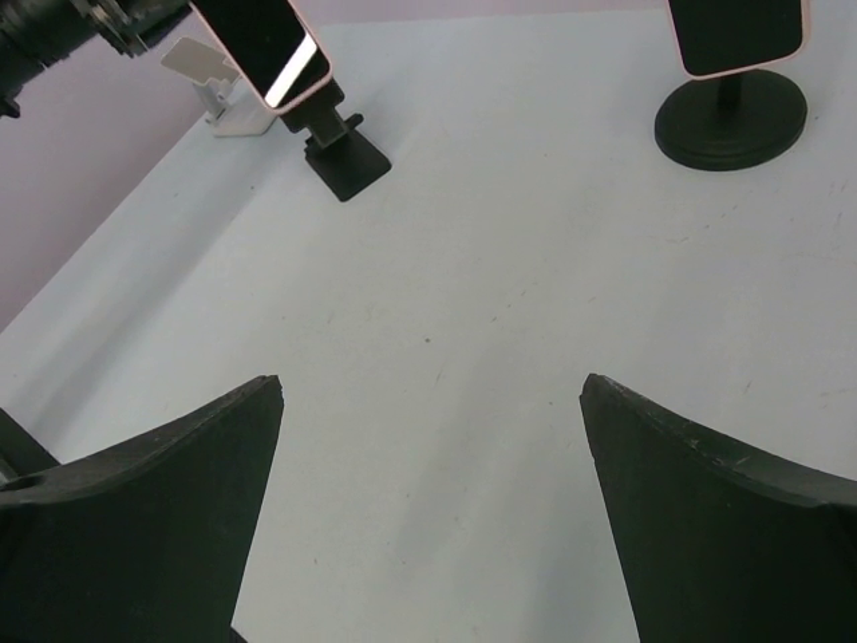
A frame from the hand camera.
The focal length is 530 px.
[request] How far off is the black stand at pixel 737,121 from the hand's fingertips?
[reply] Around 40.4cm.
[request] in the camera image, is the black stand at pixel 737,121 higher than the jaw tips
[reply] Yes.
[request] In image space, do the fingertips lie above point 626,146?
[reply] No.
